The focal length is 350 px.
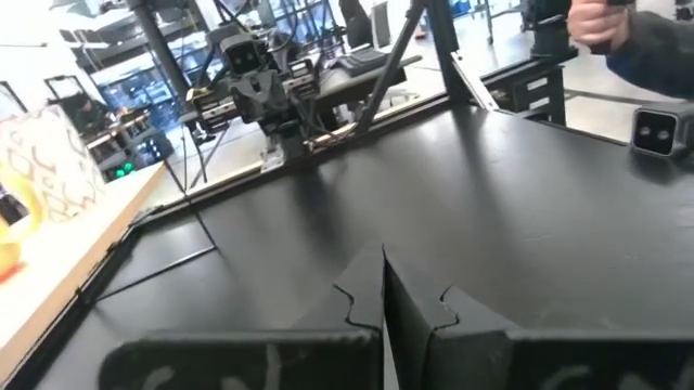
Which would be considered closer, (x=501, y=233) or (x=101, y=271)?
(x=501, y=233)

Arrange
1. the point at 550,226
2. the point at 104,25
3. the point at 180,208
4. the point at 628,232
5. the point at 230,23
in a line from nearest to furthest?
the point at 628,232, the point at 550,226, the point at 230,23, the point at 180,208, the point at 104,25

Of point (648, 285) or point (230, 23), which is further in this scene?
point (230, 23)

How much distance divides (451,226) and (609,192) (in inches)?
5.82

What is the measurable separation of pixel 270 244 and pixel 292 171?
0.267m

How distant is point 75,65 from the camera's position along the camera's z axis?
410.6 cm

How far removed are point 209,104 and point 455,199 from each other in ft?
1.234

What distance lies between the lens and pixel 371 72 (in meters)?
1.100

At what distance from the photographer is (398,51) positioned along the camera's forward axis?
27.86 inches

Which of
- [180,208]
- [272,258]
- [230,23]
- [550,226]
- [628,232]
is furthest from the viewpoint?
[180,208]

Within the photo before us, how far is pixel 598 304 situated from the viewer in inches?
9.08

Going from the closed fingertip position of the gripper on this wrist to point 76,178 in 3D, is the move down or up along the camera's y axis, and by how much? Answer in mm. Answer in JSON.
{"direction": "up", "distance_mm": 40}

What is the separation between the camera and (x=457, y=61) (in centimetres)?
70.0

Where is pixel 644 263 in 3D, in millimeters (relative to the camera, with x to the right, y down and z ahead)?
(208, 46, 245)

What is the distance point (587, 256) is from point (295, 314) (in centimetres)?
25.2

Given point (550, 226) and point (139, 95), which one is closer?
point (550, 226)

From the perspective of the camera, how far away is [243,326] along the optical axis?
34.5cm

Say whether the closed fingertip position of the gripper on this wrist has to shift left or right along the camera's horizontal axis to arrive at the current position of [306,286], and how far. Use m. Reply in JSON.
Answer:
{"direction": "left", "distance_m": 0.055}

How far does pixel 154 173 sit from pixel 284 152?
32.4 centimetres

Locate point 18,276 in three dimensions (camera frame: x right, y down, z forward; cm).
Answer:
(-24.2, 5.7, 25.4)

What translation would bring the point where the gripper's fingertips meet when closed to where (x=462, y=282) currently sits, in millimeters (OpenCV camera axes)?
(84, 51, 184)

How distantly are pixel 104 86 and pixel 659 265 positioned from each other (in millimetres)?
5279

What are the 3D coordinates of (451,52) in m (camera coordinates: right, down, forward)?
(0.205, -0.295, 0.703)

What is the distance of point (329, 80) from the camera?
3.922 feet

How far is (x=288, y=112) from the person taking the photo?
0.687 m

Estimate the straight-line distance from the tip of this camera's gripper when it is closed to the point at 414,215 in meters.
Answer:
0.313

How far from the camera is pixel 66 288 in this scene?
217 mm
